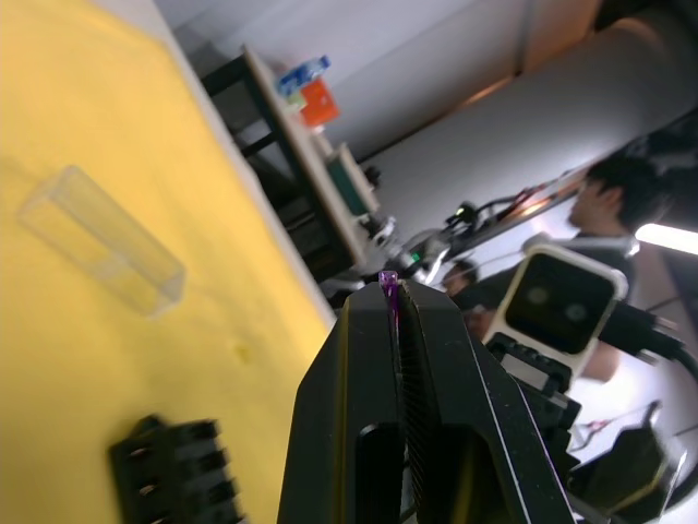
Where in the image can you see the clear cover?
[101, 238]

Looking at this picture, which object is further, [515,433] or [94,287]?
[94,287]

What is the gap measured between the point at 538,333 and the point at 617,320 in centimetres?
4.0

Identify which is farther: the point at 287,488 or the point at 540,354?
the point at 540,354

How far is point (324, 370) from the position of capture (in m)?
0.068

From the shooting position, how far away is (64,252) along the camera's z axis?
209 mm

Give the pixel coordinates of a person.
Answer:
(612, 191)

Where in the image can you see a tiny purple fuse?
[387,281]

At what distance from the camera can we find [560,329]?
0.213 metres

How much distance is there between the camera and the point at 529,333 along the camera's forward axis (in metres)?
0.218

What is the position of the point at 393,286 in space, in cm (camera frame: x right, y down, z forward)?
(1.0, 0.6, 9.8)

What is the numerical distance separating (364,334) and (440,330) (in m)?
0.013

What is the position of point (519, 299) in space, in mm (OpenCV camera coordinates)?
(88, 21, 222)

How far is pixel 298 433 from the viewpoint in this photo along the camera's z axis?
6.1 cm

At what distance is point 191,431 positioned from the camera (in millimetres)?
193

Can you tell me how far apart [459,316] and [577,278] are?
0.544 feet

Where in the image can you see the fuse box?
(180, 468)

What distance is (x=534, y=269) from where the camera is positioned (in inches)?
8.63

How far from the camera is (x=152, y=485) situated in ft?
0.584

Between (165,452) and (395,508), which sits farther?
(165,452)

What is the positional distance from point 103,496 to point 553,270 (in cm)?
22.3
